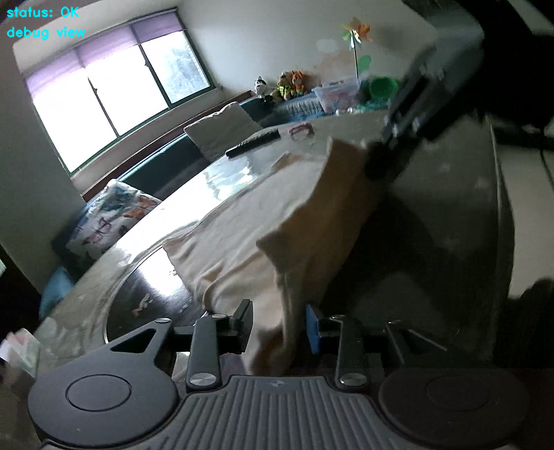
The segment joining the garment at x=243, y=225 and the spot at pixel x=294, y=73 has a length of 233.0 cm.
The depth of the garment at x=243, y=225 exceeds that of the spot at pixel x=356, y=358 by 27.1 cm.
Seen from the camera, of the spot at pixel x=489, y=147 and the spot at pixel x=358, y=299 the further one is the spot at pixel x=489, y=147.
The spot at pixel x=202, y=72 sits 263.4 cm from the camera.
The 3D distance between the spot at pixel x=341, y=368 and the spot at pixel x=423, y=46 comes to 209.9 cm.
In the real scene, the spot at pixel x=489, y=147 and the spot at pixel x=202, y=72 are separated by 336.7 cm, point to point.
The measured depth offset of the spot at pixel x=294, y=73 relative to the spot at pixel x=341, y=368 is 197.7 cm.
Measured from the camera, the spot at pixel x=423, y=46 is 121.0 cm away.
